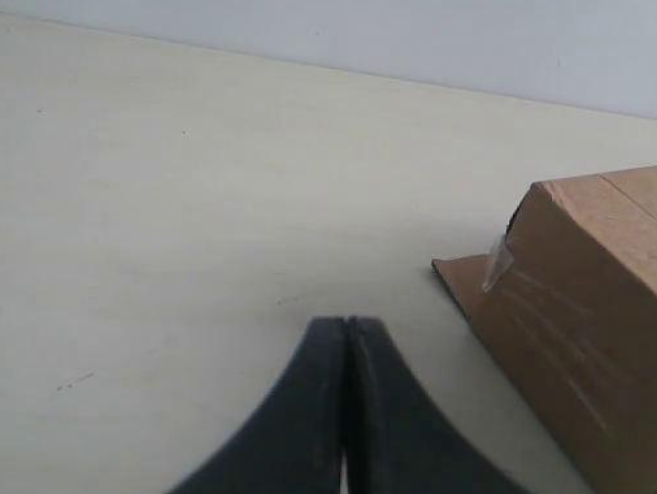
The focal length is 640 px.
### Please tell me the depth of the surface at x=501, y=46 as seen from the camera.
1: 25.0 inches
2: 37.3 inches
1

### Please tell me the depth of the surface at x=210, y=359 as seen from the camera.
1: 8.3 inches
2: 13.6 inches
2

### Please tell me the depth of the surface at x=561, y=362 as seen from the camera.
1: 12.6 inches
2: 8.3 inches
1

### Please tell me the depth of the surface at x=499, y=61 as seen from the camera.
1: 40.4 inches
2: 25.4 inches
2

